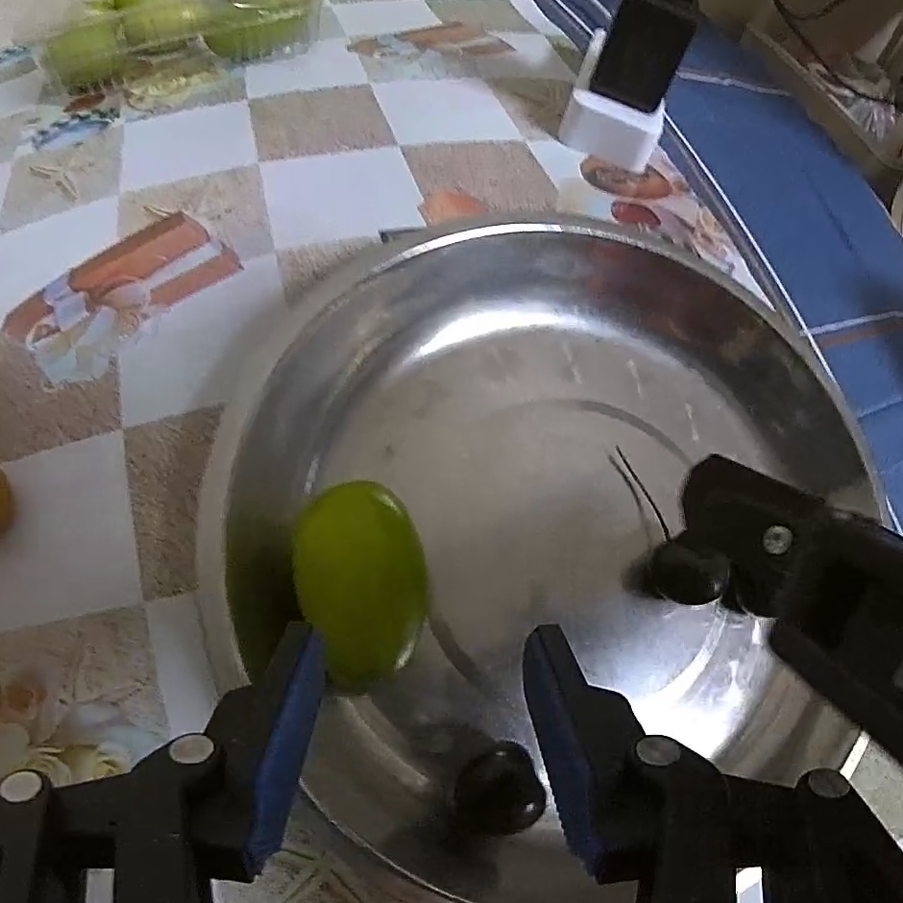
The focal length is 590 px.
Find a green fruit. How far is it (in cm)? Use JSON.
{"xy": [356, 553], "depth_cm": 15.0}
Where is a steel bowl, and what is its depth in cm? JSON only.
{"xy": [479, 367], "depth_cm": 20.7}
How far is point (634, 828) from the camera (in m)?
0.065
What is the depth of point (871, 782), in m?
0.165
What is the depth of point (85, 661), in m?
0.160
